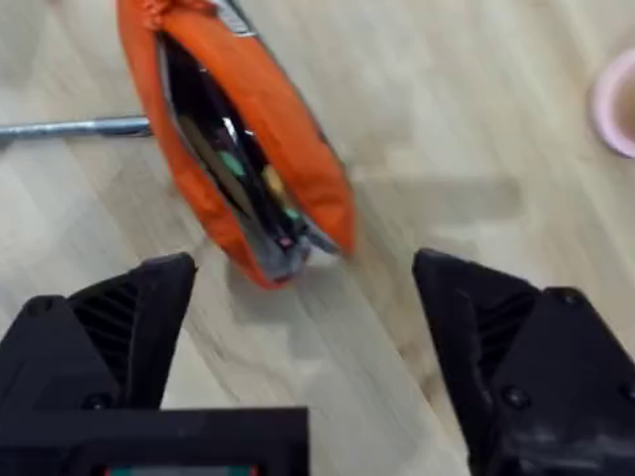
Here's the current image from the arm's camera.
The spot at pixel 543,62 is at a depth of 35.5 centimetres.
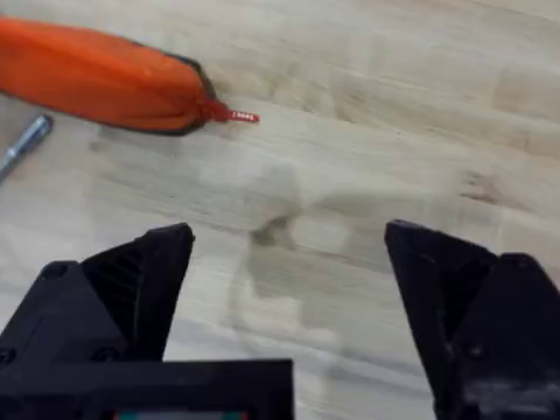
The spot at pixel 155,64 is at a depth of 35.8 centimetres.
